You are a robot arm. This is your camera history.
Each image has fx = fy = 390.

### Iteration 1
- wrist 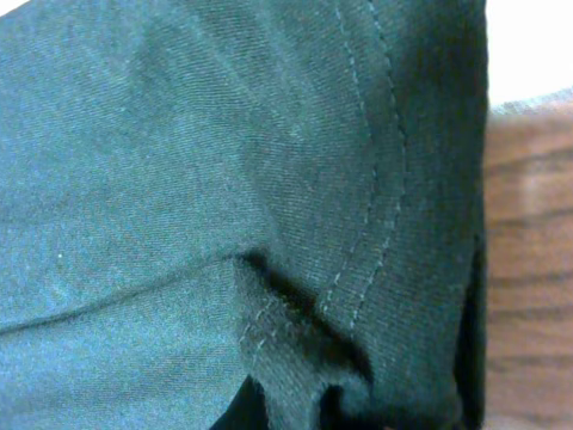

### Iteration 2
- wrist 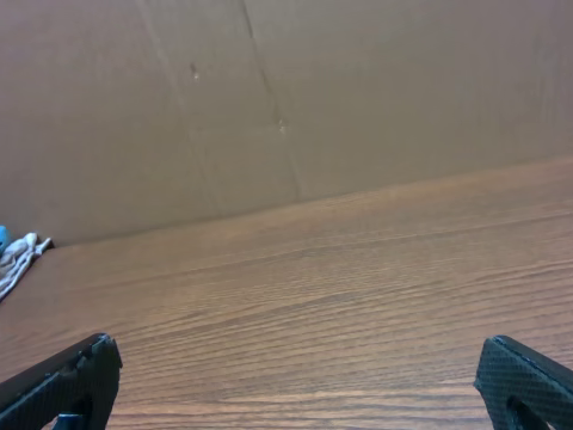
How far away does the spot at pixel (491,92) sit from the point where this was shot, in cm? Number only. 52.6
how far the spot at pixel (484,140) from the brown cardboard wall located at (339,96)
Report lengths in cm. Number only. 22.2
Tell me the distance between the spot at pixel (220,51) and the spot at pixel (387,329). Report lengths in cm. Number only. 43.7
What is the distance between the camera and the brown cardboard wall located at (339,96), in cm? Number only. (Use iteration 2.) 55.9
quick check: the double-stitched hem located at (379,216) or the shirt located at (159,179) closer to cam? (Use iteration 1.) double-stitched hem
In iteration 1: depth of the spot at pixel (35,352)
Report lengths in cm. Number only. 14.7
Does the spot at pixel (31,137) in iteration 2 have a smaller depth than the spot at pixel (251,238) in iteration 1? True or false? False.
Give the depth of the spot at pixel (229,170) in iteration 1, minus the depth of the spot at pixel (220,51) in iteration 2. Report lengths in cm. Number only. -45.5
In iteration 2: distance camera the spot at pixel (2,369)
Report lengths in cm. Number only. 45.3
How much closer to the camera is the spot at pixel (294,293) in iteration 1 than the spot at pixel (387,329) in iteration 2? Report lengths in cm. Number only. 25.1
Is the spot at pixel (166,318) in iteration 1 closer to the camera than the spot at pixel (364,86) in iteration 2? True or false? True.
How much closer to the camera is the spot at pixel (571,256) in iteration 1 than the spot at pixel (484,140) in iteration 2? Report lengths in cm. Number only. 48.6
